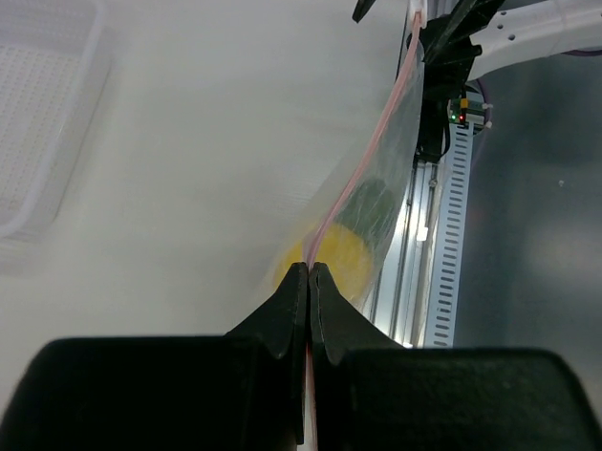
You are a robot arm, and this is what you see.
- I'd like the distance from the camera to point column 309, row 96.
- 582 mm
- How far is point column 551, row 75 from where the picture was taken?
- 599 mm
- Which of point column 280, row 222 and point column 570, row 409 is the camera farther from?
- Point column 280, row 222
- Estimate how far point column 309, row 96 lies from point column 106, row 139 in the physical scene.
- 313 mm
